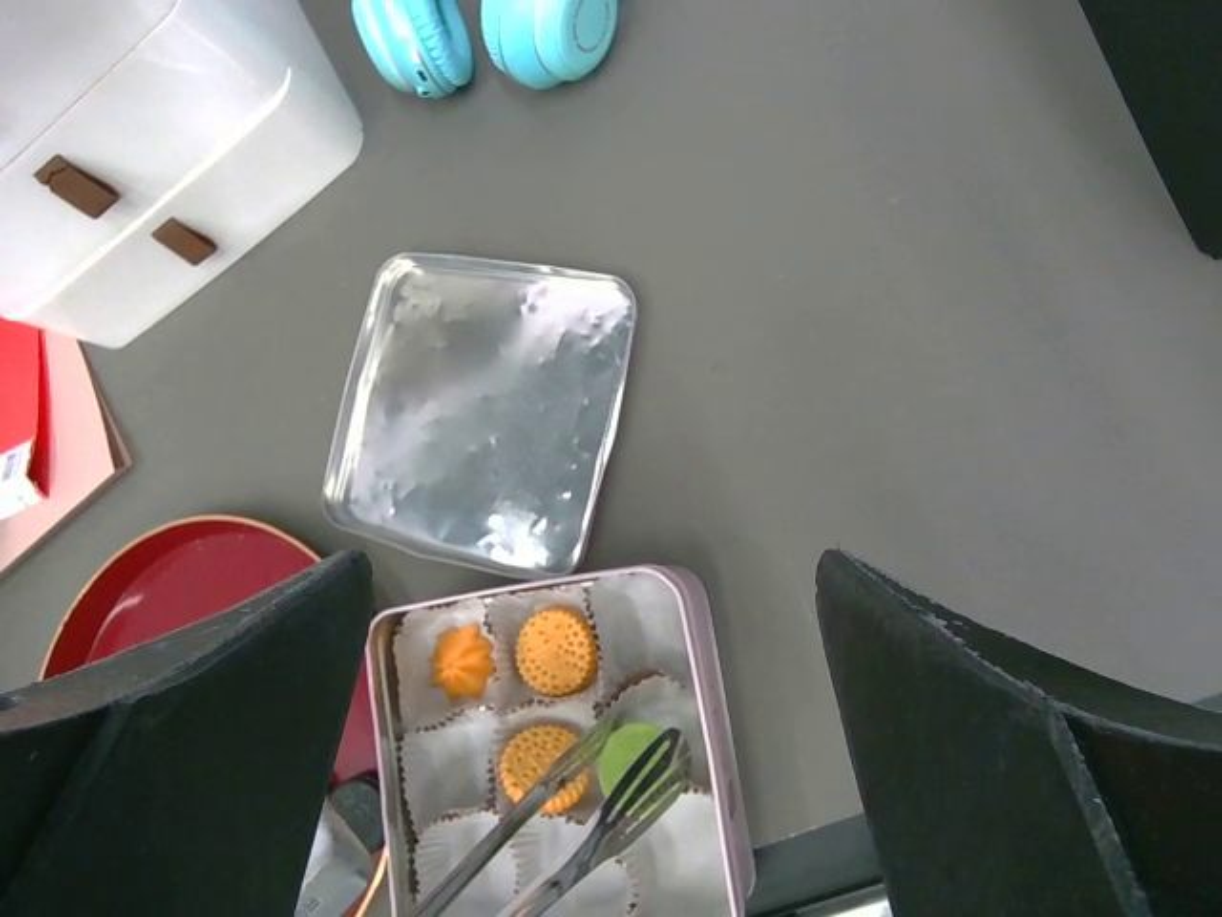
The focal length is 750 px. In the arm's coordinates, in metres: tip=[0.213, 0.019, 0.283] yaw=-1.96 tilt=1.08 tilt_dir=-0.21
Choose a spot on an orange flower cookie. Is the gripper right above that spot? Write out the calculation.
Orange flower cookie: at (558, 650)
Spot straight below the gripper: (761, 589)
Offset right in the image ≈ -0.110 m
Offset up in the image ≈ -0.034 m
Image right, in the arm's axes = (cos(yaw), sin(yaw)) = (cos(-1.96), sin(-1.96)) = (-0.379, -0.925)
Image up, in the arm's axes = (-sin(yaw), cos(yaw)) = (0.925, -0.379)
Move = offset right × image right + offset up × image up = -0.110 × (-0.379, -0.925) + (-0.034) × (0.925, -0.379) = (0.010, 0.115) m
Goal = tip + move = (0.213, 0.019) + (0.010, 0.115) = (0.223, 0.134) m
Distance to move = √(0.010² + 0.115²) = 0.115 m
Lined up (within 0.02 m)? 0.115 ≥ 0.02, so no
